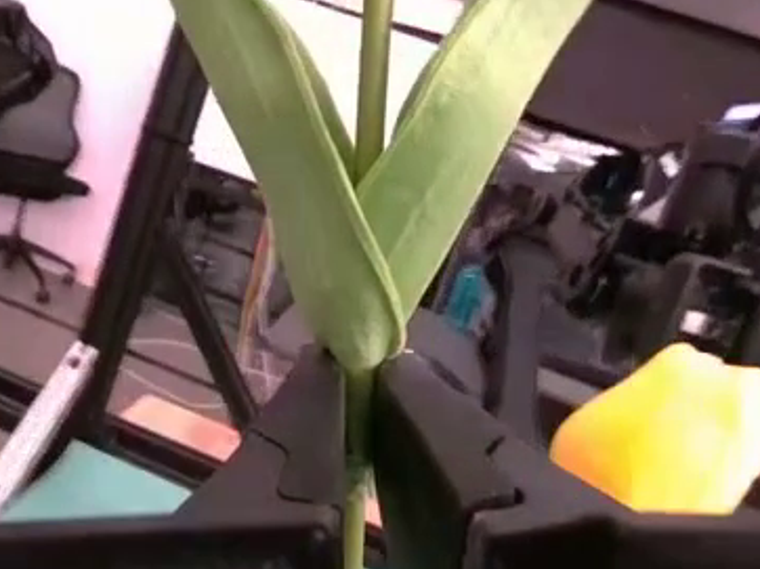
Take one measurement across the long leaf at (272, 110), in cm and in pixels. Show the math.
Physical span ≈ 1.4 cm
Endpoints: (234, 128), (324, 87)
Span in pixels = sqrt((324 - 234)^2 + (128 - 87)^2) = 99 px
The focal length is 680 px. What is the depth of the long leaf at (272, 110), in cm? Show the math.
Depth = focal length * physical span / span in pixels = 680 * 1.4 / 99 = 9.6 cm
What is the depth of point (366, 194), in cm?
9.8
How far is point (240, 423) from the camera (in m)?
0.586
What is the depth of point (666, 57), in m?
3.110
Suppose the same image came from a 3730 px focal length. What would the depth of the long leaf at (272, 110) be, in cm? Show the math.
Depth = focal length * physical span / span in pixels = 3730 * 1.4 / 99 = 52.7 cm
